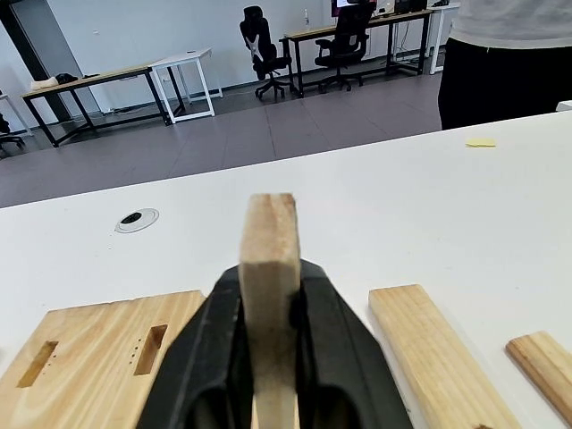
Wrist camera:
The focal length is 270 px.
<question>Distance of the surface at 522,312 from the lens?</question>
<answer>17.5 cm</answer>
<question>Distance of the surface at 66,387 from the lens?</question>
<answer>16.0 cm</answer>
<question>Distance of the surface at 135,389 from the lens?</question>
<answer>15.4 cm</answer>
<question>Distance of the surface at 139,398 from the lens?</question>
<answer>15.0 cm</answer>
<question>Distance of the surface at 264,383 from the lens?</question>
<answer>7.4 cm</answer>
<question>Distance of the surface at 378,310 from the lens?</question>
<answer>18.5 cm</answer>
